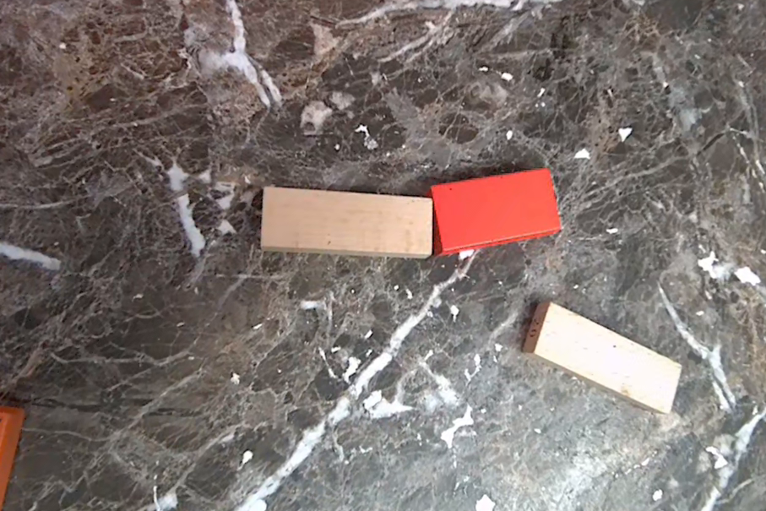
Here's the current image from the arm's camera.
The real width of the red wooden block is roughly 3cm.
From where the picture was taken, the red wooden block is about 27cm away.
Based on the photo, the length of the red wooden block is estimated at 6cm.
